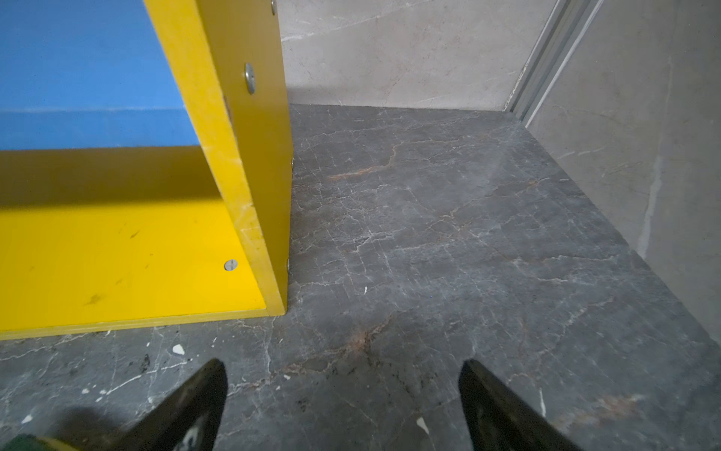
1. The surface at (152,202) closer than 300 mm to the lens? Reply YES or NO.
YES.
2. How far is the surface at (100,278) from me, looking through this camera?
About 186 mm.
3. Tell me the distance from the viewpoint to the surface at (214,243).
About 209 mm.
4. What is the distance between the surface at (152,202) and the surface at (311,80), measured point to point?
About 286 mm.
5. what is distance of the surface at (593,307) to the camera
About 200 mm.
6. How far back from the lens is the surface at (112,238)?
About 208 mm.
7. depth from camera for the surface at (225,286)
About 186 mm.
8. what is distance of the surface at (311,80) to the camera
About 402 mm.
